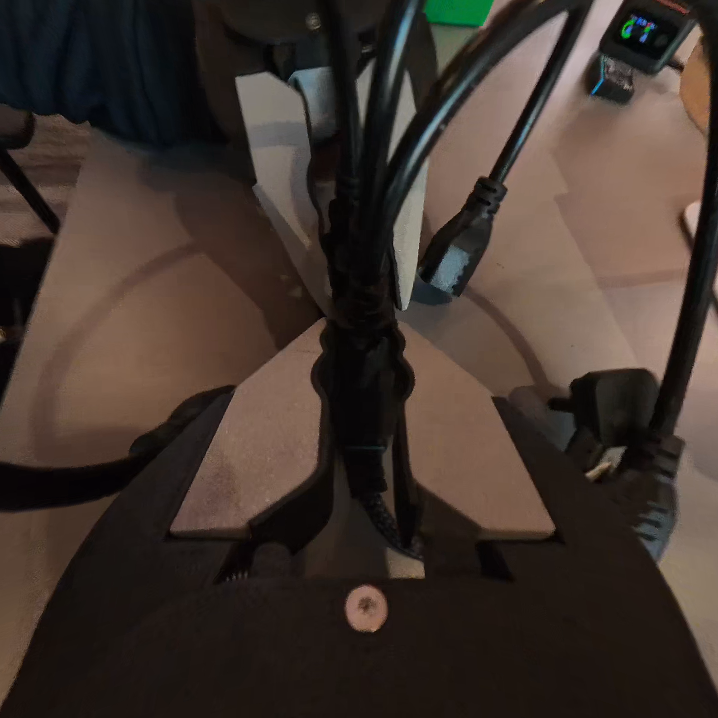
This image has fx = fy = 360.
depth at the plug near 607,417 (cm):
15
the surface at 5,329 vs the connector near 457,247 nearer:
connector near 457,247
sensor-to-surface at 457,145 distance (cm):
30
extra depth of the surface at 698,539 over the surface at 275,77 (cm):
3
